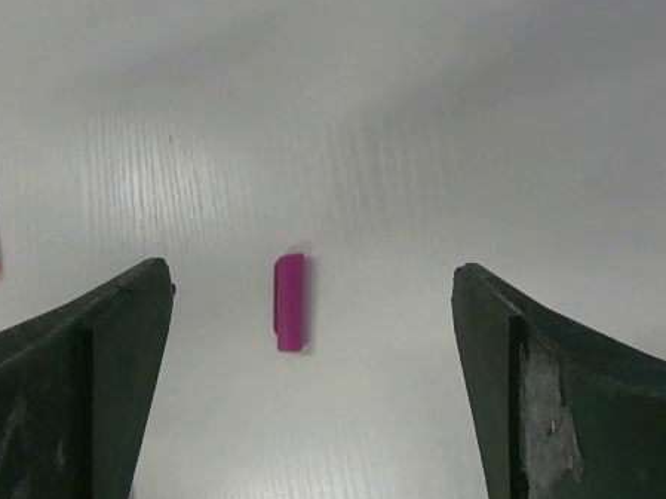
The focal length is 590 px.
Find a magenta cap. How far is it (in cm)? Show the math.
Position in the image: (291, 265)
Edges: (289, 254), (289, 351)
Size in pixels = 351 − 254 = 97 px
True size ≈ 4.1 cm
Depth = focal length × true size / size in pixels = 590 × 4.1 / 97 = 24.9 cm
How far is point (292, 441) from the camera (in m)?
0.252
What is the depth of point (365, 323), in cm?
25.0
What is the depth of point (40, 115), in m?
0.305
